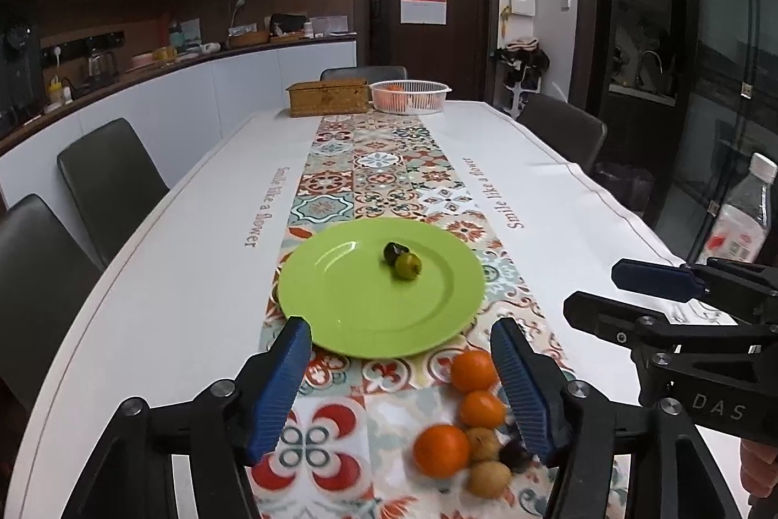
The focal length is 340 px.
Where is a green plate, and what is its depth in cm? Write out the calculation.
Position in the image: (350, 302)
Edge pixels: (276, 288), (485, 288)
Size in the image = 485 − 276 = 209 px
Physical size ≈ 21.8 cm
Depth = focal length × physical size / size in the image = 340 × 21.8 / 209 = 35.5 cm
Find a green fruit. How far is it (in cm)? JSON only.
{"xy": [408, 265], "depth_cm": 36.2}
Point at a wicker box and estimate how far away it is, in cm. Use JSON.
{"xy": [328, 97], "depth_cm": 98.8}
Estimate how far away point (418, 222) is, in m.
0.441
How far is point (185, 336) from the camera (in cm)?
29.7
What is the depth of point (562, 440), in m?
0.061
